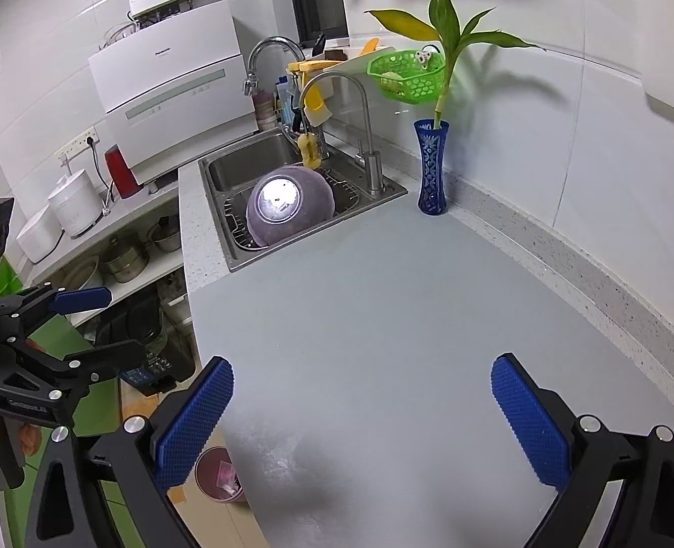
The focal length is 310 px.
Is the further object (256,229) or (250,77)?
(250,77)

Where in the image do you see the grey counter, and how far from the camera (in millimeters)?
(410, 324), 407 millimeters

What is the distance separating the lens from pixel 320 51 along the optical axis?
2.245 ft

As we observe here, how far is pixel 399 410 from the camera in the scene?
12.80 inches

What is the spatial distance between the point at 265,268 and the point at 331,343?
205 millimetres

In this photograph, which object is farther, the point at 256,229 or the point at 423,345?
the point at 256,229

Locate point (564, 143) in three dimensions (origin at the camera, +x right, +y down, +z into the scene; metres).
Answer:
(0.303, -0.178, 0.310)

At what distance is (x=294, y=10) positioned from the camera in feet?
3.09

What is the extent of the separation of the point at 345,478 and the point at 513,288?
349 mm

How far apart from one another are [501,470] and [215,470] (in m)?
1.08

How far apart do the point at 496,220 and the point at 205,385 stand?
1.758 ft

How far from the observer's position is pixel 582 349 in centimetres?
31.3

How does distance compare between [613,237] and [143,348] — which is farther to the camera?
[613,237]

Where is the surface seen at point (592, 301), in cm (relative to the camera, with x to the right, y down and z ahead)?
(38.6, 4.3, 35.3)

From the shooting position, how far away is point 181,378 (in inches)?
52.99

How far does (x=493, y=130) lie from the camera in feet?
1.36

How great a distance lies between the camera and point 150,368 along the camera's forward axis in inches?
47.75

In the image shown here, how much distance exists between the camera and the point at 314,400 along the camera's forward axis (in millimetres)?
353
